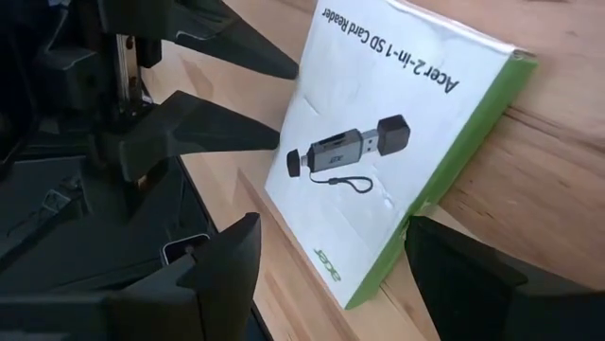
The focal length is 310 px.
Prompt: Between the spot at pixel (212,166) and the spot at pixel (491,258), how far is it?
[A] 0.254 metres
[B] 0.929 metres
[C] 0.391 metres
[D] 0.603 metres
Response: A

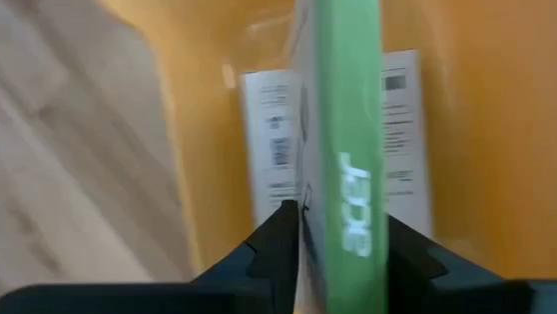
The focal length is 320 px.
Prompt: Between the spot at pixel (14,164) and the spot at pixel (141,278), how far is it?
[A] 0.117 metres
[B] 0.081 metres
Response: A

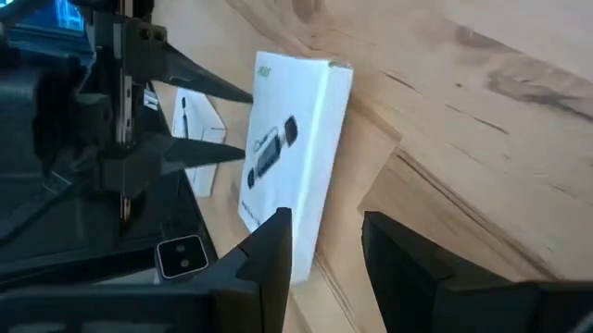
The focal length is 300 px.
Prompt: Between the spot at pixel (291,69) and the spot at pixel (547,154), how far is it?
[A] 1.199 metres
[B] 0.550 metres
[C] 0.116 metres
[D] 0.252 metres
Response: C

